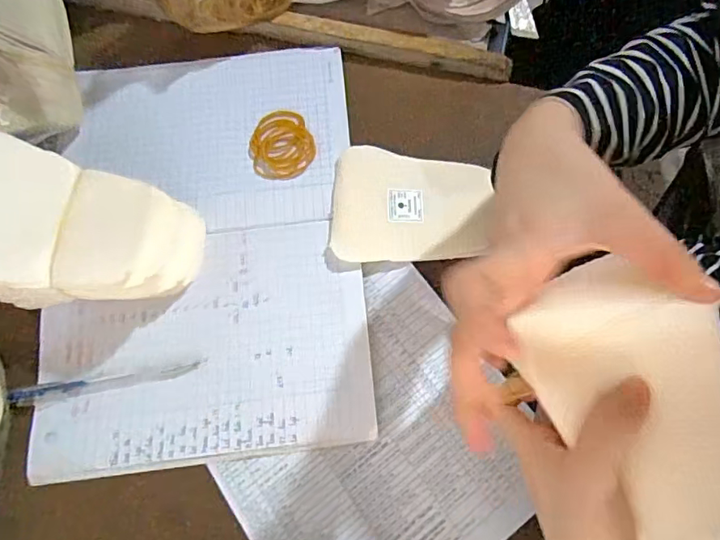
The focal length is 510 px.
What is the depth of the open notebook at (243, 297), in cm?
42.1
